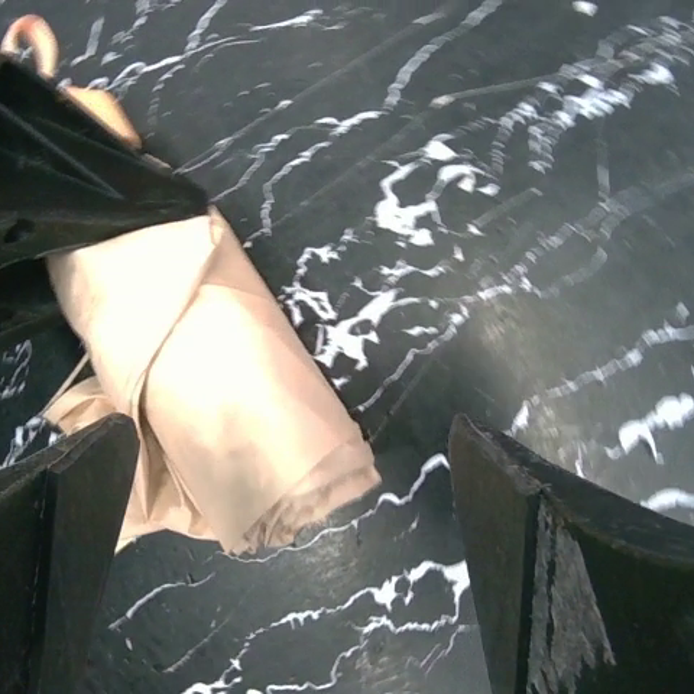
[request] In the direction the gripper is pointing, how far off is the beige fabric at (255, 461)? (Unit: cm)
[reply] 1.3
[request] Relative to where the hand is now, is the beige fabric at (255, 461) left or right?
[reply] left
